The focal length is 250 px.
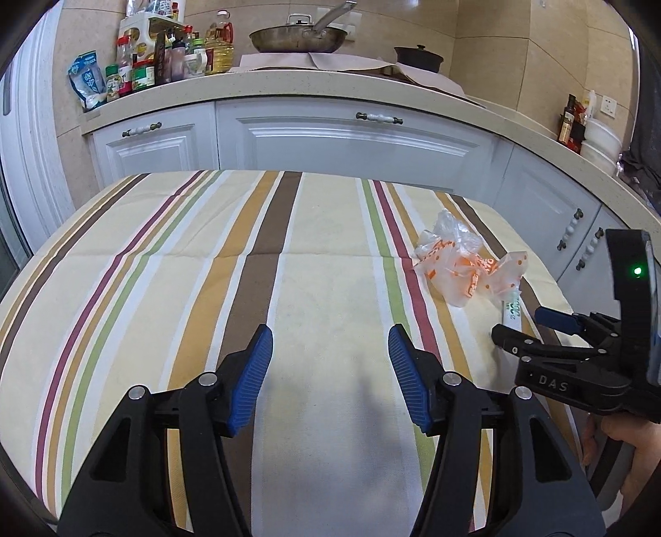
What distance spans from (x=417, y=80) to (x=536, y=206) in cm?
45.8

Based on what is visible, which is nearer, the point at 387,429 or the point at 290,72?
the point at 387,429

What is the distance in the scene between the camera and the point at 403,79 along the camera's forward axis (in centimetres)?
51.6

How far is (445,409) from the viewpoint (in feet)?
0.220

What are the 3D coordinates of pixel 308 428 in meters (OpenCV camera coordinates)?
(-0.013, 0.093, 0.125)

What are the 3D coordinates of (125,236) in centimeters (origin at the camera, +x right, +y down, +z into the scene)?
(-25.5, -3.8, 23.7)

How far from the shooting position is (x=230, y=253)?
9.14 inches

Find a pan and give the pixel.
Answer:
(298, 37)

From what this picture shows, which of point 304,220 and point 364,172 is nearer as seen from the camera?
point 304,220

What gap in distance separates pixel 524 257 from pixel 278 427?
0.245 metres

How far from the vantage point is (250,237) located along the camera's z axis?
0.828ft

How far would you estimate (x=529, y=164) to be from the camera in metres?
0.507

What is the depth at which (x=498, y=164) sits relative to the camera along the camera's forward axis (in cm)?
62.9

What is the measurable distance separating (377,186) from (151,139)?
1.817ft

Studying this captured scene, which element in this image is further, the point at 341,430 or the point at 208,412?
the point at 341,430

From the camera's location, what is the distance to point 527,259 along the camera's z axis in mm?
189

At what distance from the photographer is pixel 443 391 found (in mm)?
72

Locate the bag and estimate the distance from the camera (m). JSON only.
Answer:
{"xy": [467, 269], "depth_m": 0.205}

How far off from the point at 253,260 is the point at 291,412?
138 millimetres
